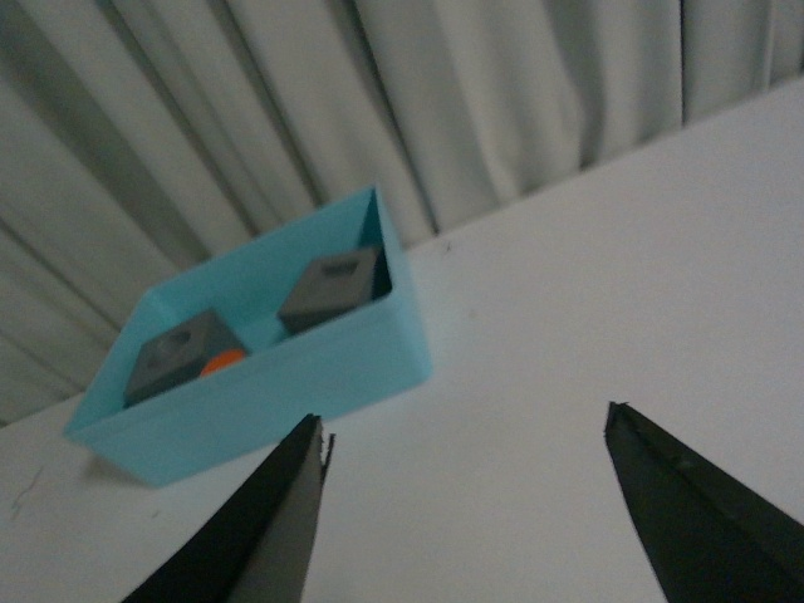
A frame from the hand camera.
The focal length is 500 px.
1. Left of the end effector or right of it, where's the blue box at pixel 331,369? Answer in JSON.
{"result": "left"}
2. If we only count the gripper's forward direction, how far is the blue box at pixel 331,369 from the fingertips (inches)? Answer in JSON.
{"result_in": 9.3}
